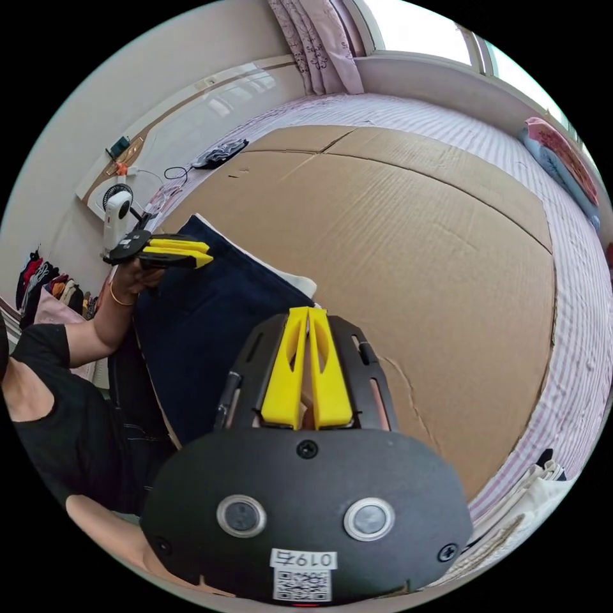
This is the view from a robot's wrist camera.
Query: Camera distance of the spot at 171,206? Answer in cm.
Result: around 85.1 cm
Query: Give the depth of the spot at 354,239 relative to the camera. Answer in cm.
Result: around 35.2 cm
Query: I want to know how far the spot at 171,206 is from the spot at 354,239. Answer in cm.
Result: around 119.8 cm
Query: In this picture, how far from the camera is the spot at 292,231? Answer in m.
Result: around 0.410 m
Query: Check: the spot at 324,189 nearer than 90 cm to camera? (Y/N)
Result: Y
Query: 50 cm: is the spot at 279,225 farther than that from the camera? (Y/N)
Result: N
